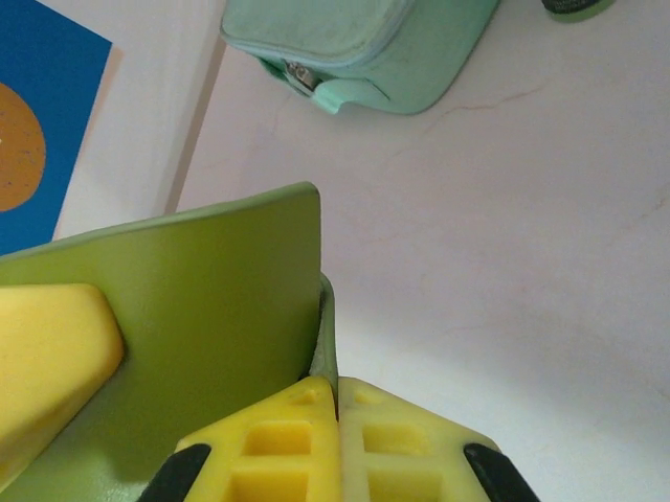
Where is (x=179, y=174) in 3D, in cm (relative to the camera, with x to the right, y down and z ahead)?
(-23.4, -11.7, 62.4)

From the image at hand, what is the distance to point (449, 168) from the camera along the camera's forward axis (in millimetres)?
307

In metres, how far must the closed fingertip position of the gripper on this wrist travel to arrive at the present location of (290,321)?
0.021

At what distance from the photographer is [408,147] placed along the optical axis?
337mm

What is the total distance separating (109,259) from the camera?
2.82 inches

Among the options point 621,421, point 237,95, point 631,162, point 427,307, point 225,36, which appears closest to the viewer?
point 621,421

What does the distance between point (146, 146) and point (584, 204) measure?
57.2 cm

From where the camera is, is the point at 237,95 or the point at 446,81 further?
the point at 237,95

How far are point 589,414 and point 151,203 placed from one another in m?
0.600

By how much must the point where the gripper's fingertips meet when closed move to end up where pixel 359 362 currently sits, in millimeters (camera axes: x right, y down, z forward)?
(20, 54, 230)

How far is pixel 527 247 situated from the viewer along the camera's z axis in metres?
0.257

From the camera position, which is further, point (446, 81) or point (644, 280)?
point (446, 81)

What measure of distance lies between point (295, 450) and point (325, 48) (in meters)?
0.285

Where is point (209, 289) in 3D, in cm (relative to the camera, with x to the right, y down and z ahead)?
(-2.4, 0.7, 7.9)

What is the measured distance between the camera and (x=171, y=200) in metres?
0.625

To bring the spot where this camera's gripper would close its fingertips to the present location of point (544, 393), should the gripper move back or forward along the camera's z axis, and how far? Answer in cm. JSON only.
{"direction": "forward", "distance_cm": 13.9}

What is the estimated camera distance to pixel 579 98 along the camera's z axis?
255mm

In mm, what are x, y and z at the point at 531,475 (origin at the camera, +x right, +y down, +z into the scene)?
(111, 126, 229)

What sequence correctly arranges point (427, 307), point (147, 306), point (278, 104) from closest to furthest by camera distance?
1. point (147, 306)
2. point (427, 307)
3. point (278, 104)

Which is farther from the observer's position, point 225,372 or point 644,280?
point 644,280

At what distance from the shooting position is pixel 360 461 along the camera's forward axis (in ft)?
0.197

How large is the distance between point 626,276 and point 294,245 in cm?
21.1

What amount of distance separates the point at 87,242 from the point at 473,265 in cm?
25.0

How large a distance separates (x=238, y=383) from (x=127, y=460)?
0.027 meters

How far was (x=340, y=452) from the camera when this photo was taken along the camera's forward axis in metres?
0.062

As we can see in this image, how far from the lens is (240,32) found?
1.268 feet

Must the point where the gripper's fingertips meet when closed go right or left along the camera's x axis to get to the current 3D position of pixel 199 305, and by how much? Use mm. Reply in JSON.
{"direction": "left", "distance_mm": 27}
